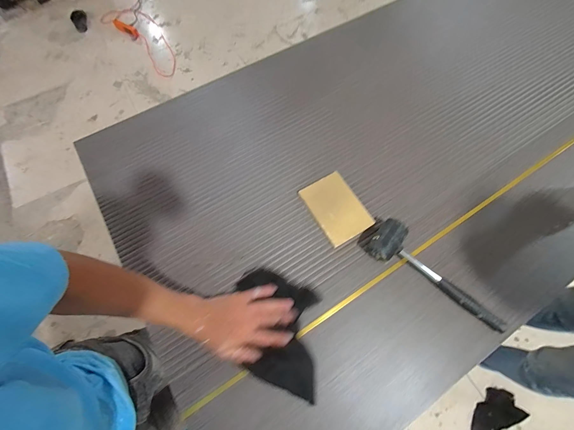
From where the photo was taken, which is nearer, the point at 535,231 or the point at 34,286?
the point at 34,286

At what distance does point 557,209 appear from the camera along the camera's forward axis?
0.525 metres

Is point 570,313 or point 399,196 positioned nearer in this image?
point 399,196

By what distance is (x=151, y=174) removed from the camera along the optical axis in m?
0.570

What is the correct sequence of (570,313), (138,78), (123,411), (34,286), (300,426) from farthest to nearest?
1. (138,78)
2. (570,313)
3. (123,411)
4. (300,426)
5. (34,286)

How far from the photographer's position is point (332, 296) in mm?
466

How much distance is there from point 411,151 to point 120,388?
76.0 centimetres

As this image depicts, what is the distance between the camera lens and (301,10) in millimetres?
2323

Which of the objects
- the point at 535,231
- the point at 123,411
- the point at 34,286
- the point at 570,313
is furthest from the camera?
the point at 570,313

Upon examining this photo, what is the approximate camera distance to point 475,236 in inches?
19.92

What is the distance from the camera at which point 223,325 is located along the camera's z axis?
16.53 inches

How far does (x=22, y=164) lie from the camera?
1.681 m

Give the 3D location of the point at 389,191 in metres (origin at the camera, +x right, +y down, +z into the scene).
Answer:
(0.221, -0.052, 0.548)

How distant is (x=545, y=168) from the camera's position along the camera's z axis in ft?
1.845

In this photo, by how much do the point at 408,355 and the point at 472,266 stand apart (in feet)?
0.694

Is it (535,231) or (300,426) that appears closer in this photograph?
(300,426)

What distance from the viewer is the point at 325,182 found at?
54.9 centimetres

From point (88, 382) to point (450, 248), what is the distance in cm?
67.6

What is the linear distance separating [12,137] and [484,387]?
3178 mm

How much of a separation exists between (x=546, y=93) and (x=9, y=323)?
117.4 cm

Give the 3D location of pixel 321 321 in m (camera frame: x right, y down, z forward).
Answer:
(0.061, 0.189, 0.449)

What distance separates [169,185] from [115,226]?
0.441 ft

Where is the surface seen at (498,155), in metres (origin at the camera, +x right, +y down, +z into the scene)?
(0.487, -0.138, 0.585)
